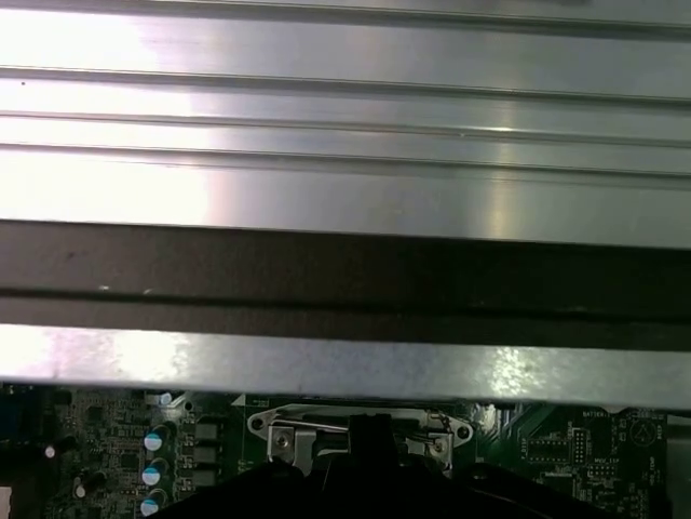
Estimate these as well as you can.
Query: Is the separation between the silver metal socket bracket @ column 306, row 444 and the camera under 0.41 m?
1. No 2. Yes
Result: 2
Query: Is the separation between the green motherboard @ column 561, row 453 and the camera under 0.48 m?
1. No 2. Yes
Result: 2
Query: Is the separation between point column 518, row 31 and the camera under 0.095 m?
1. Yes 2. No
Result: 2
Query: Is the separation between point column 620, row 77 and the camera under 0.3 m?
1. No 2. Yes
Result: 2
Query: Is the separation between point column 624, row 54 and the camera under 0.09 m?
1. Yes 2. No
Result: 2
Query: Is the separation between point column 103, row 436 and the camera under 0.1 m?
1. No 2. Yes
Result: 1
